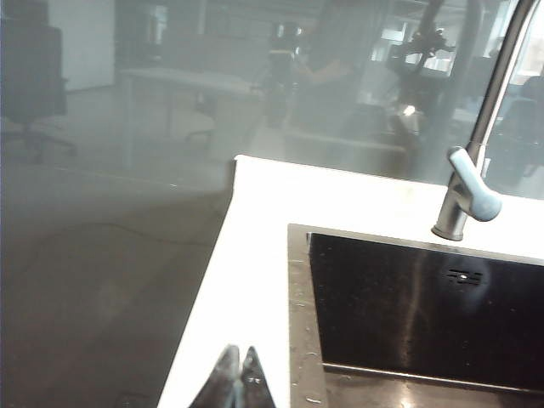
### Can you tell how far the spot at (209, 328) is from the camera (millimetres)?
About 298 millimetres from the camera.

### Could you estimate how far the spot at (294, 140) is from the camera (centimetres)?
Maybe 60.9 centimetres.

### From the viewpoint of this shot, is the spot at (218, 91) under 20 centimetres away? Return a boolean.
False

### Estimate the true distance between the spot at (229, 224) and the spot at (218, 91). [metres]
Roughly 0.216 metres in a straight line.

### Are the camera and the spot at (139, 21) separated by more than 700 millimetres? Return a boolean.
False

